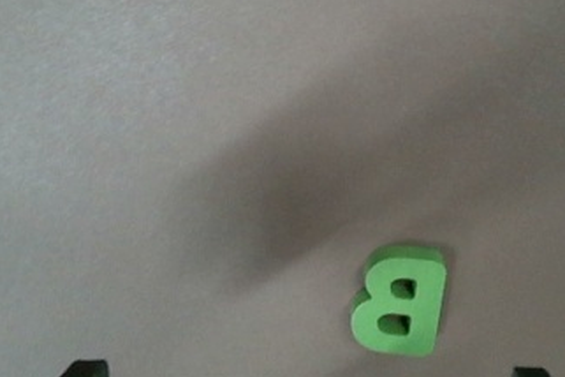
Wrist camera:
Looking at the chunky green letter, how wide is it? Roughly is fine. around 23 millimetres
